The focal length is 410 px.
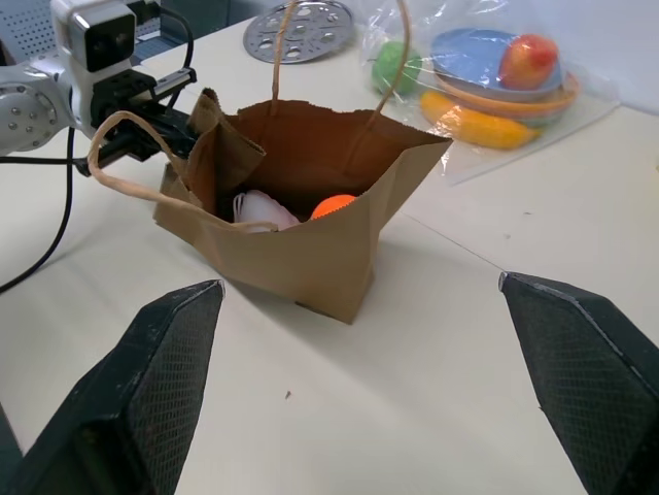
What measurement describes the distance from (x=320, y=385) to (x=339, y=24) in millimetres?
663

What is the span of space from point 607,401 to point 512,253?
0.371m

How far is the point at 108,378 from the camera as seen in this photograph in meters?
0.061

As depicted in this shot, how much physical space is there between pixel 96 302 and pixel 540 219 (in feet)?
1.521

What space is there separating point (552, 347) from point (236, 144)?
0.264m

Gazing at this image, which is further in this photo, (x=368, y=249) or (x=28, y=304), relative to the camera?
(x=28, y=304)

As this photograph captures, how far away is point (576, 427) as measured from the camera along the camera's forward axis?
0.242 ft

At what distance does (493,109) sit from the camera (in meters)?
0.505

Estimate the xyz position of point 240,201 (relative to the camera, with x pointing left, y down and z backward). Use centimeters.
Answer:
(7.2, -3.9, -34.8)

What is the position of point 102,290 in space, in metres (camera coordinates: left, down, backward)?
(0.216, 0.042, -0.392)

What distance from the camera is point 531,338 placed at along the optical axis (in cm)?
9.0

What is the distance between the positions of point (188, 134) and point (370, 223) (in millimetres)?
146

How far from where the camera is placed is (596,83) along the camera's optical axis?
1.893ft

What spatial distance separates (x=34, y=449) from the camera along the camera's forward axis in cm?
5.5

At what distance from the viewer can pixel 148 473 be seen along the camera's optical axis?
6.3 cm

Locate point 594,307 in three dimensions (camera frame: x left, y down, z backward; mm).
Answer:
(-49, 11, -72)

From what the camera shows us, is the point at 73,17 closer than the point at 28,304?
Yes

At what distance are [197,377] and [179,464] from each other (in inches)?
0.64

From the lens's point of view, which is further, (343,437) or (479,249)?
(479,249)

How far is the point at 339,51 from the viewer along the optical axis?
71.6 cm

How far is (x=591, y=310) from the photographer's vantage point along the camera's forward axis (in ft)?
0.236
